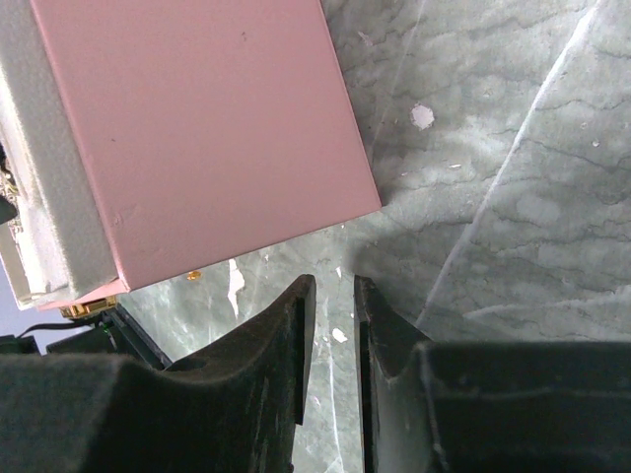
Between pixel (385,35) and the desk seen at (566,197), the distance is 0.066 m.
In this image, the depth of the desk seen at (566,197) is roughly 0.091 m.
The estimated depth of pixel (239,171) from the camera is 0.107 m.
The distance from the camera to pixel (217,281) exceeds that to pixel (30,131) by 0.168 m.
